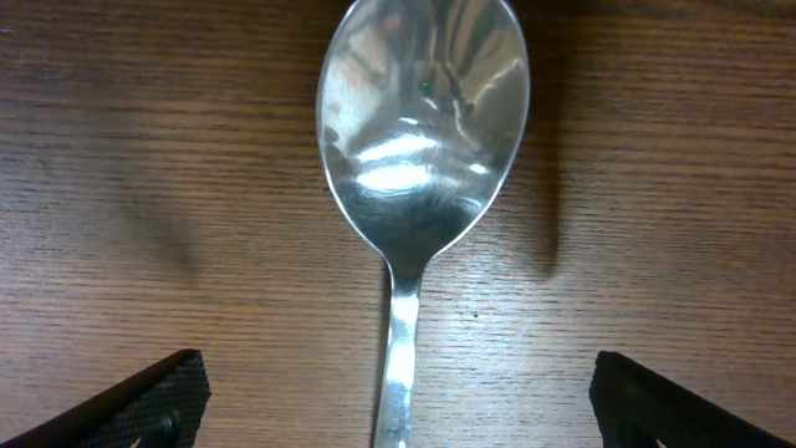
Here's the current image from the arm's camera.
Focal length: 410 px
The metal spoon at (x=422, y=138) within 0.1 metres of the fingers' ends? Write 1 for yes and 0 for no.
1
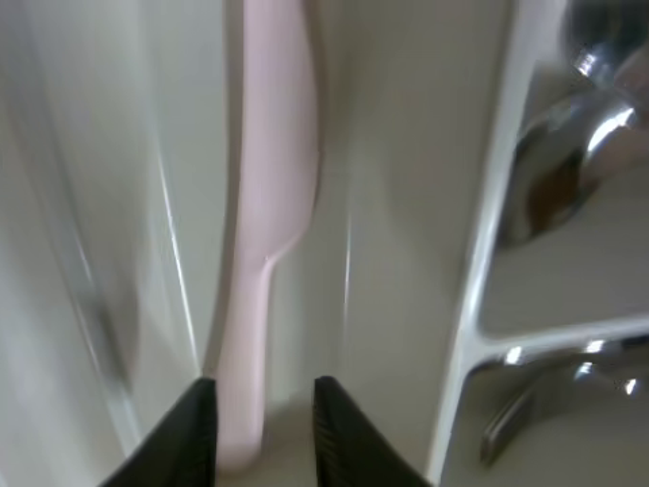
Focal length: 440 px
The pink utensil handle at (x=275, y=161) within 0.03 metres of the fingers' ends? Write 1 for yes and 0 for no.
0
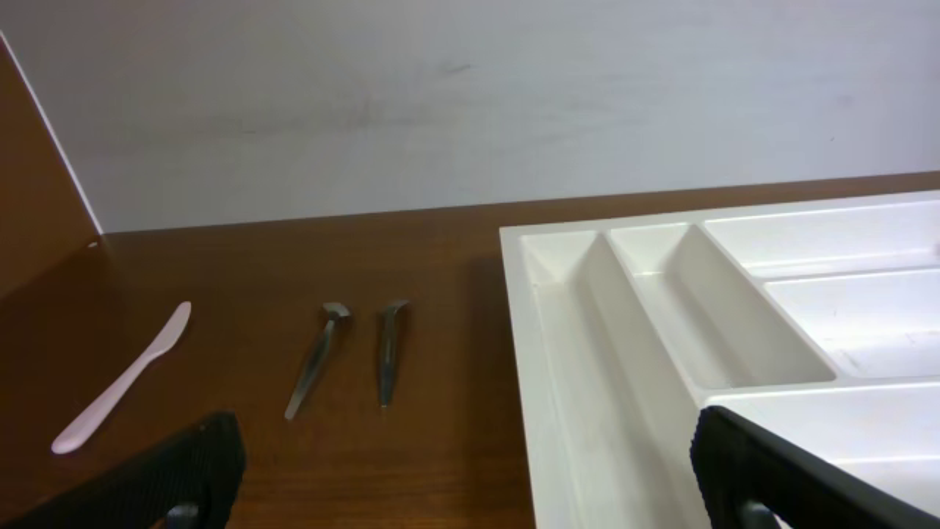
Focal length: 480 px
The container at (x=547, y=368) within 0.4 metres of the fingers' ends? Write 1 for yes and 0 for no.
1
